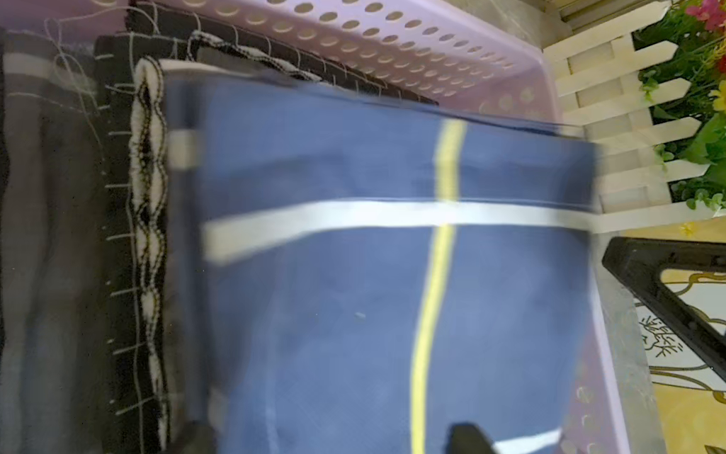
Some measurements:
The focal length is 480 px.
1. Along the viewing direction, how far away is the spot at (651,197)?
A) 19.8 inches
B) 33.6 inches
A
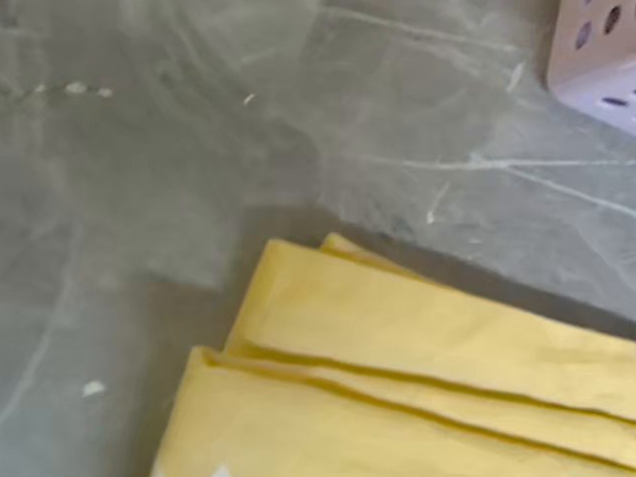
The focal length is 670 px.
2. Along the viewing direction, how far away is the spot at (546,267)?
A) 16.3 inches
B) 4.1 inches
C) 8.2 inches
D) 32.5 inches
C
